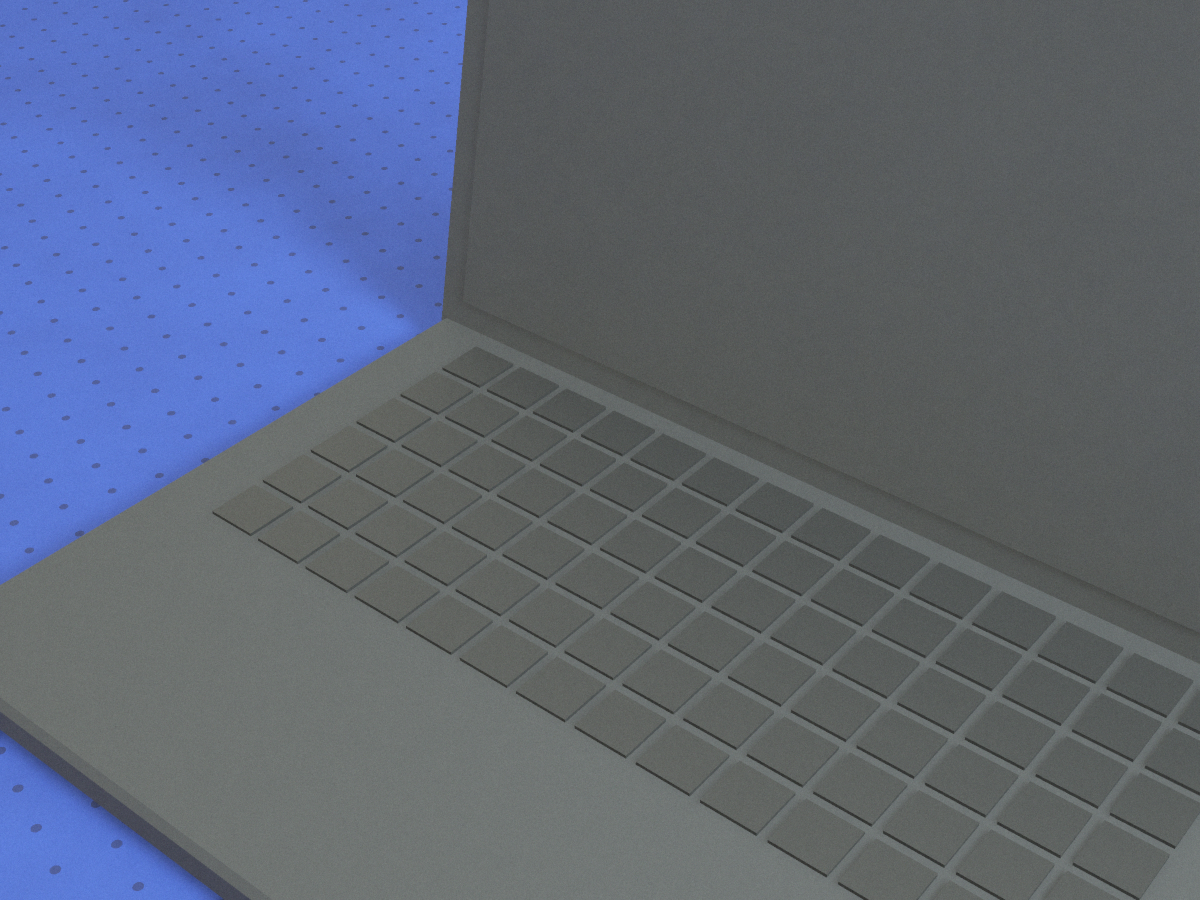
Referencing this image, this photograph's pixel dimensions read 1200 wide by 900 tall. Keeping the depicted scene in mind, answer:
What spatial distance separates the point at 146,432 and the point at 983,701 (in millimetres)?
271

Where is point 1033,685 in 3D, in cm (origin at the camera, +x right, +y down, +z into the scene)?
(10.9, 5.9, 43.2)

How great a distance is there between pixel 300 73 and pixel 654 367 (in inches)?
12.28

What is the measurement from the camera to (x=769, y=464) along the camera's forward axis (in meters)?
0.51

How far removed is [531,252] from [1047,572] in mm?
187

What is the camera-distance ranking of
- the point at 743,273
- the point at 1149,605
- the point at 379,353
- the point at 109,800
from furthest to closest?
1. the point at 379,353
2. the point at 743,273
3. the point at 1149,605
4. the point at 109,800

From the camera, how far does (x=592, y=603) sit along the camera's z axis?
0.46m

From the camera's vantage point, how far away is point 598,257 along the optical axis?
52.3 cm

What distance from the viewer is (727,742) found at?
0.42 m

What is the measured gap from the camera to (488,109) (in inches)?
20.93

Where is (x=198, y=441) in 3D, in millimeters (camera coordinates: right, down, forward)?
(-125, -3, 536)

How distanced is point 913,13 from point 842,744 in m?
0.18

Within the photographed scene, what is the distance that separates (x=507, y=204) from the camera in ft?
1.77

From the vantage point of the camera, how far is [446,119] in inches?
28.39

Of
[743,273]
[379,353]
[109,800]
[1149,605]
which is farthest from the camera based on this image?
[379,353]

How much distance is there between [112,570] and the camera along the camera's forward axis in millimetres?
467

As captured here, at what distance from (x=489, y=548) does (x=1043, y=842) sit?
0.17m

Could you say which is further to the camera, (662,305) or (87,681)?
(662,305)

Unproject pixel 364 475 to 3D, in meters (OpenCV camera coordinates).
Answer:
(-0.069, 0.007, 0.501)

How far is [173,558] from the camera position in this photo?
472 mm

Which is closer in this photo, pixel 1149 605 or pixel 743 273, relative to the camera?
pixel 1149 605

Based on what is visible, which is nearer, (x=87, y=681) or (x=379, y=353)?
(x=87, y=681)

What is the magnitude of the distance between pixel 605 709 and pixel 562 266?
16.3cm
